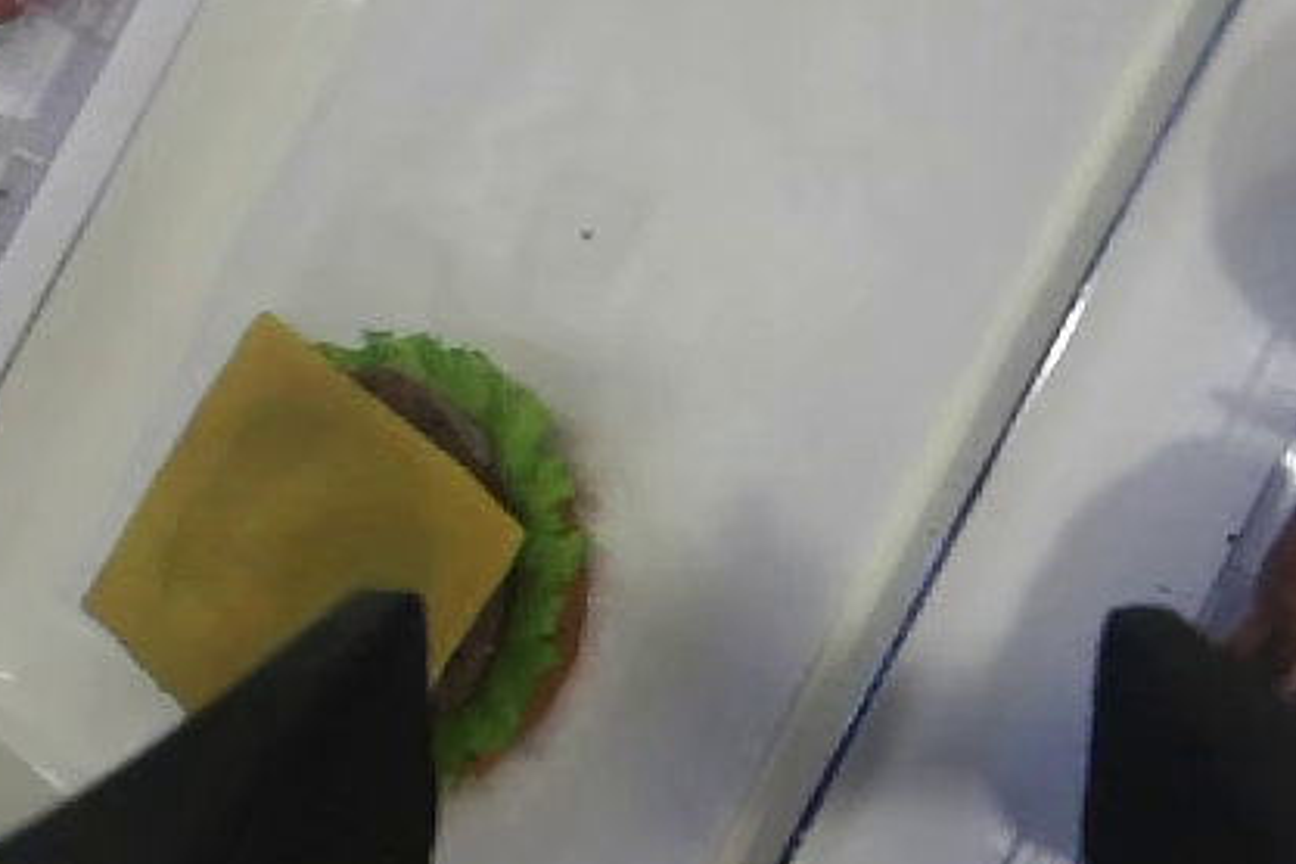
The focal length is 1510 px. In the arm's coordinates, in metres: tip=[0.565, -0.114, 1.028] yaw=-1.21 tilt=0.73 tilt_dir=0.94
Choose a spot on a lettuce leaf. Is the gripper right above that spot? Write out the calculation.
Lettuce leaf: at (542, 489)
Going straight down, the gripper lands at: (1221, 692)
Gap right in the picture ≈ -0.144 m
Gap up in the picture ≈ 0.045 m
Picture right, in the arm's axes = (cos(yaw), sin(yaw)) = (cos(-1.21), sin(-1.21)) = (0.353, -0.936)
Picture up, in the arm's axes = (-sin(yaw), cos(yaw)) = (0.936, 0.353)
Move = gap right × picture right + gap up × picture up = -0.144 × (0.353, -0.936) + 0.045 × (0.936, 0.353) = (-0.009, 0.151) m
Target = tip + move = (0.565, -0.114) + (-0.009, 0.151) = (0.556, 0.037) m
Distance to move = √((-0.009)² + 0.151²) = 0.151 m
Lined up (within 0.02 m)? 0.151 ≥ 0.02, so no
